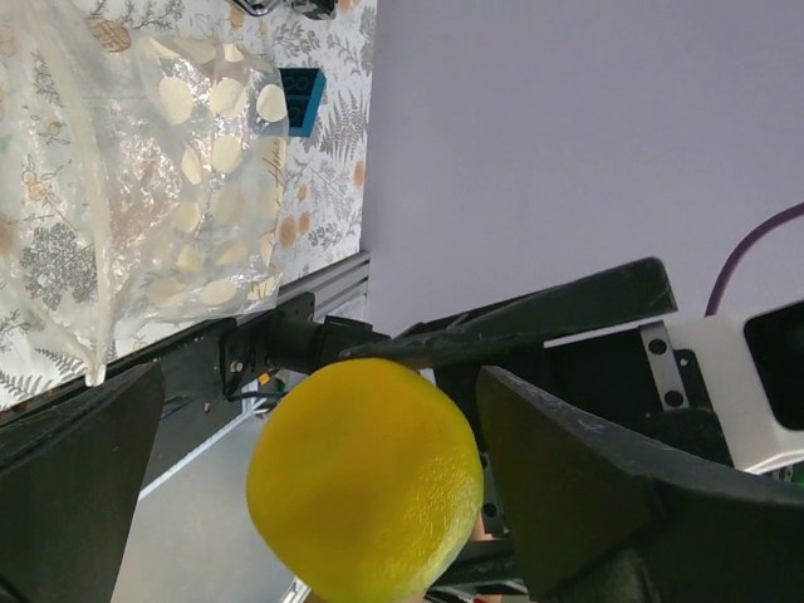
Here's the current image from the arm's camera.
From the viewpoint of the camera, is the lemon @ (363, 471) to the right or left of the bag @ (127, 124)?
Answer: Right
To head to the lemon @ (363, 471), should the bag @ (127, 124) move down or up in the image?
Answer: Down
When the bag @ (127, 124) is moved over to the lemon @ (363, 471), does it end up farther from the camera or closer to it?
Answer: Closer
